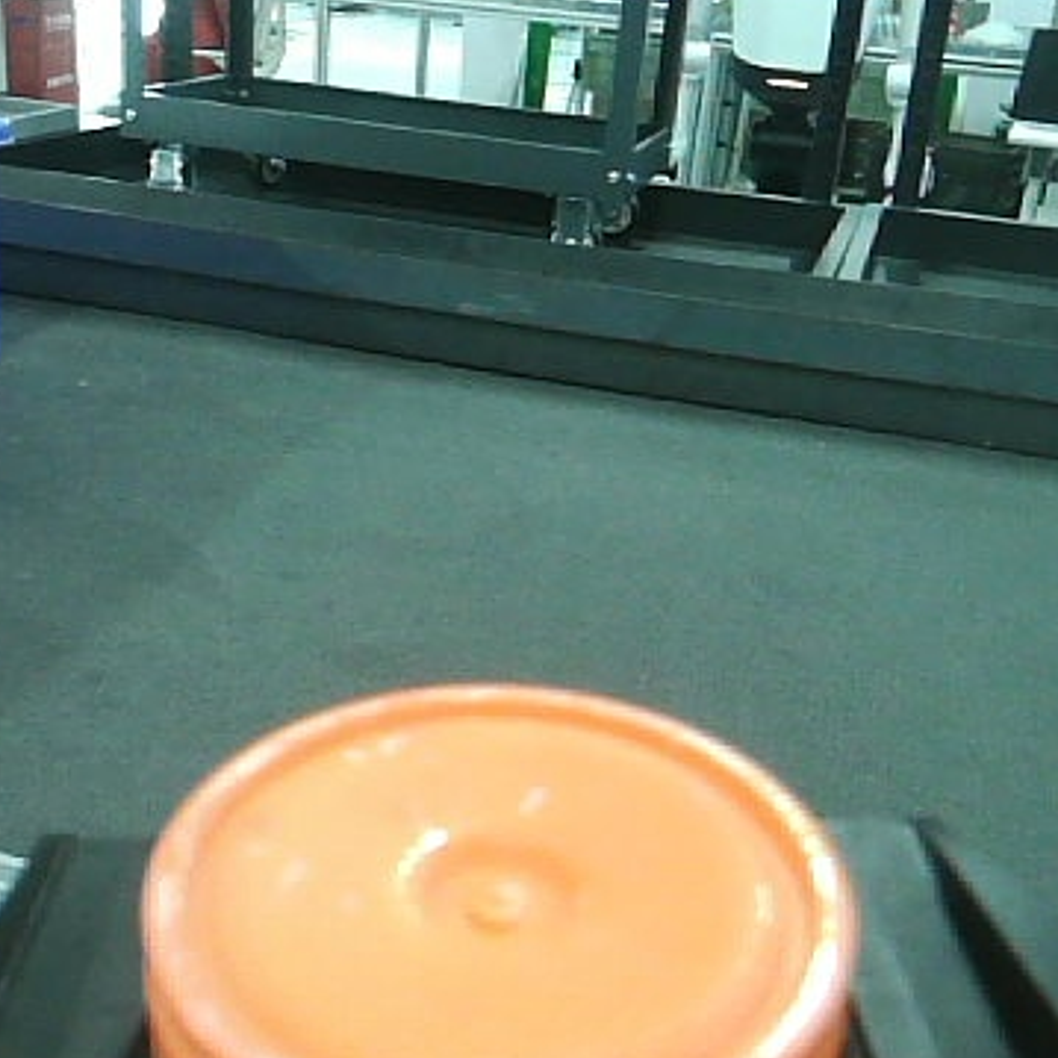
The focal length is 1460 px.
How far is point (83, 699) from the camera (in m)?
0.65
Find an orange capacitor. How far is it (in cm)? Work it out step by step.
Pixel: (502, 956)
Opposite edges: (148, 984), (847, 984)
Size in pixels = 847 - 148 = 699 px
Physical size ≈ 4.0 cm
Distance = focal length × physical size / size in pixels = 1460 × 4.0 / 699 = 8.4 cm
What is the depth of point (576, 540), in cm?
84.2
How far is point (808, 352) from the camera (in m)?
1.03
